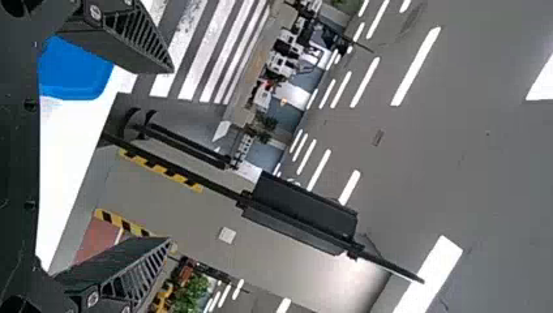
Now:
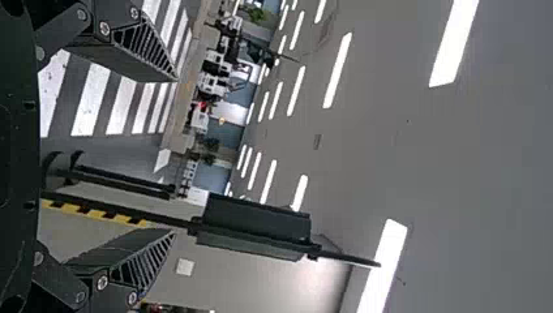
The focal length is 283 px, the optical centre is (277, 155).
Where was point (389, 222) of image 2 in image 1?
[442, 239]
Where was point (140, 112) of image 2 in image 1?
[210, 82]
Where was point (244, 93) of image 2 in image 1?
[310, 77]
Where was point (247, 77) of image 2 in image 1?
[316, 62]
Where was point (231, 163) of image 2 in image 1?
[285, 145]
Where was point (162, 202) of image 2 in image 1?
[216, 170]
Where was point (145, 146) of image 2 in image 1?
[209, 115]
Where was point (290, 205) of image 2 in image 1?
[338, 198]
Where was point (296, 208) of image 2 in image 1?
[343, 202]
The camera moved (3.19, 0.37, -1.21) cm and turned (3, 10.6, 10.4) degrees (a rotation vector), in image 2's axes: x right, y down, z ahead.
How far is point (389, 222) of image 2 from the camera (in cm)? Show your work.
In image 1: (442, 239)
Lens distortion: small
Without the rotation = (442, 239) rotated by (-3, -10.6, -10.4) degrees = (392, 223)
Shift in x = 392 - 389 = 3 px, too small to triangulate
Estimated depth ≈ 232.3 cm
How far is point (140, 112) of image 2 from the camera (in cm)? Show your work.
In image 1: (210, 82)
Lens distortion: small
Without the rotation = (210, 82) rotated by (-3, -10.6, -10.4) degrees = (141, 112)
Shift in x = 141 - 140 = 1 px, too small to triangulate
Estimated depth ≈ 379.7 cm
